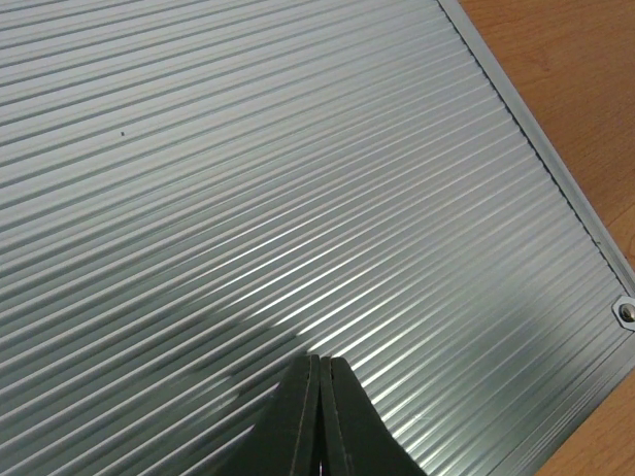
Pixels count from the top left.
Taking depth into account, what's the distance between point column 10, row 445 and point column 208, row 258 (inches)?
They're about 3.1 inches apart.
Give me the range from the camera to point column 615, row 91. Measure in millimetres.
250 millimetres or so.
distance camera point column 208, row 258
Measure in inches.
Looks like 5.9 inches.
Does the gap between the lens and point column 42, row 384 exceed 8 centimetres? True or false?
True
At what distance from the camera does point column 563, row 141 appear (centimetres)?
Maybe 22.6 centimetres.
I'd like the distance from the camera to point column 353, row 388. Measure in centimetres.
7.4 centimetres, roughly.
